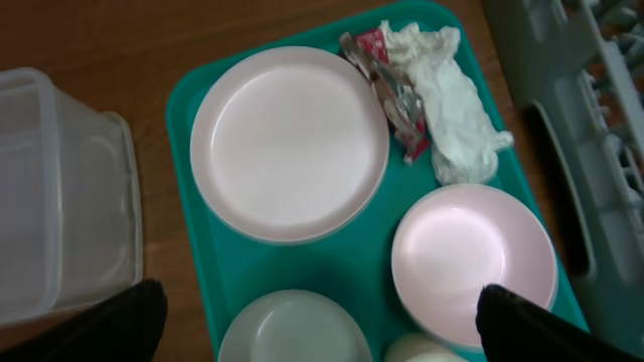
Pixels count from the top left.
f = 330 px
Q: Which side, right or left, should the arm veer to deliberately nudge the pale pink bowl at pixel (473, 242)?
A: right
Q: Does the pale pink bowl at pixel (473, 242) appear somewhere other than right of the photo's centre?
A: no
